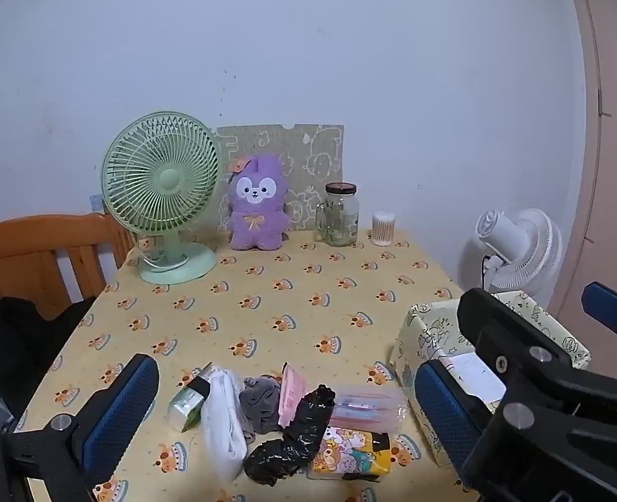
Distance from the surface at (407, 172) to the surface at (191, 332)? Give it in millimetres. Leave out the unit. 688
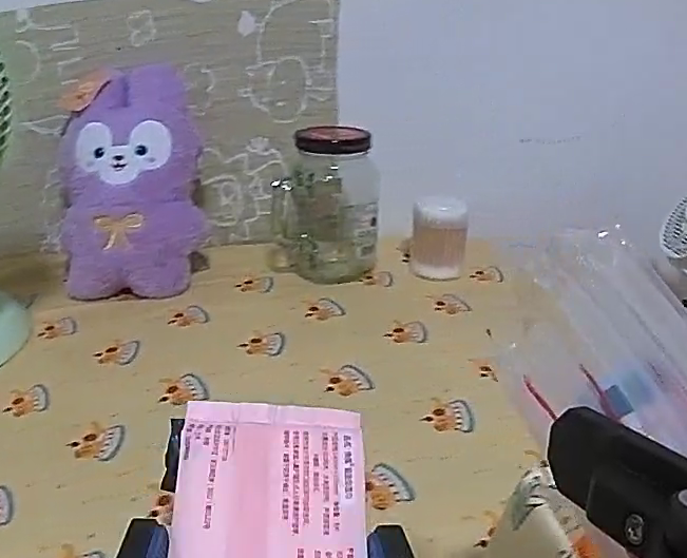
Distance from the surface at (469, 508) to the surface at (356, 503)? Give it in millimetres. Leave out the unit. 253
